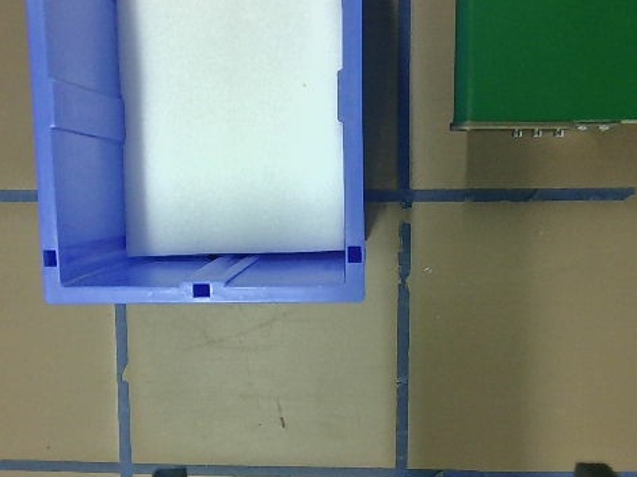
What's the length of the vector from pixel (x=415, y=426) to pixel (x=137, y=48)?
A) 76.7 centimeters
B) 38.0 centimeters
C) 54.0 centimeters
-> B
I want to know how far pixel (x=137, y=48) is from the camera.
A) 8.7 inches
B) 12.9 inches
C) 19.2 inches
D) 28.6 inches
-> C
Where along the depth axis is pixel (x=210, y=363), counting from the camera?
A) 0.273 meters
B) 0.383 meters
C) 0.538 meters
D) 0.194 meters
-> C
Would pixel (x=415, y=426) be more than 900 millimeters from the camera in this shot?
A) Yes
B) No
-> B
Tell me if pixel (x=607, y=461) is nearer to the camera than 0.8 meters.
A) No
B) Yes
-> B
